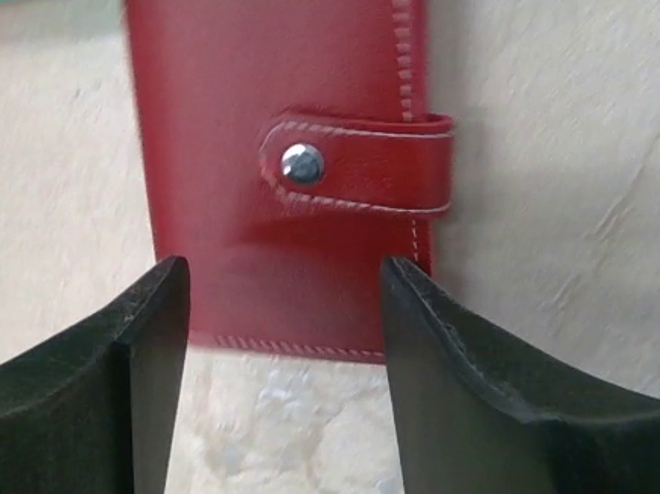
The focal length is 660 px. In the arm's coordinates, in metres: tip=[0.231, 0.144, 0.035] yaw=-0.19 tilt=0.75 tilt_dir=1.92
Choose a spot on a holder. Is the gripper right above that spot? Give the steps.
Holder: at (272, 53)
Where the gripper would land: (309, 248)
Gap right in the picture ≈ -0.008 m
Gap up in the picture ≈ 0.047 m
Picture right, in the arm's axes = (cos(yaw), sin(yaw)) = (cos(-0.19), sin(-0.19)) = (0.982, -0.189)
Picture up, in the arm's axes = (-sin(yaw), cos(yaw)) = (0.189, 0.982)
Move = gap right · picture right + gap up · picture up = -0.008 · (0.982, -0.189) + 0.047 · (0.189, 0.982) = (0.001, 0.048) m
Target = tip + move = (0.231, 0.144) + (0.001, 0.048) = (0.232, 0.192) m
Length of the move = √(0.001² + 0.048²) = 0.048 m
Lined up (within 0.02 m)? 0.048 ≥ 0.02, so no
